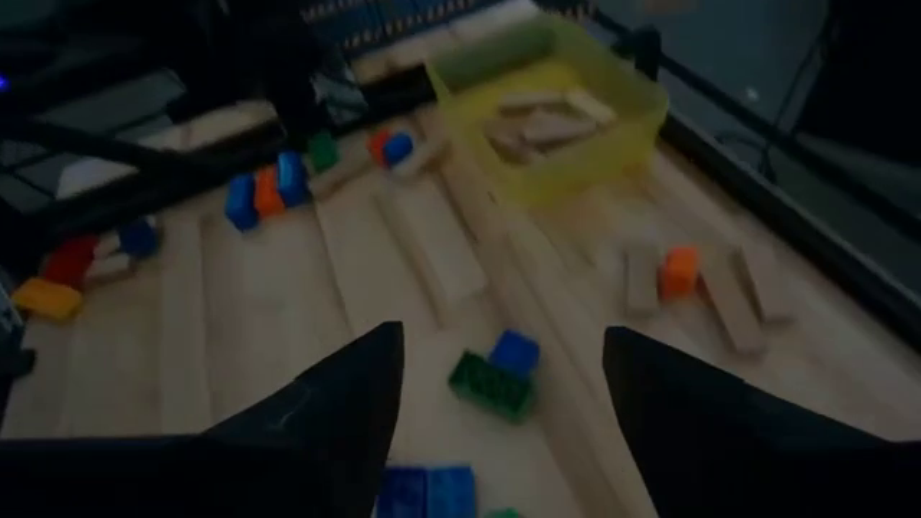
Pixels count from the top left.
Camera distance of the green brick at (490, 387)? 36.2 cm.
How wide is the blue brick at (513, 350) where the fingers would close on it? 3.5 cm.
